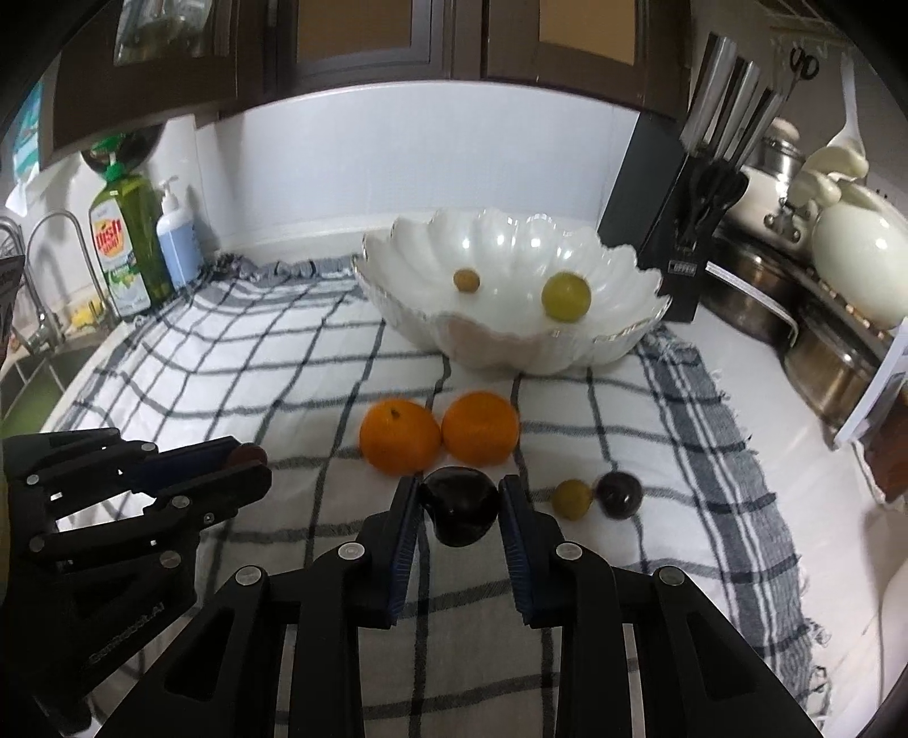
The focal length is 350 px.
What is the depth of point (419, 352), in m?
0.293
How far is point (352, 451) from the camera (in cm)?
21.4
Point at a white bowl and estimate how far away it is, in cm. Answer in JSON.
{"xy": [625, 341], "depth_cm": 21.9}
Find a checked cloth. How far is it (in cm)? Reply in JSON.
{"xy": [273, 364], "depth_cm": 28.0}
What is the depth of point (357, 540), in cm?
8.8
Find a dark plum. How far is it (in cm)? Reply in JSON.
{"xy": [460, 506], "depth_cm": 11.3}
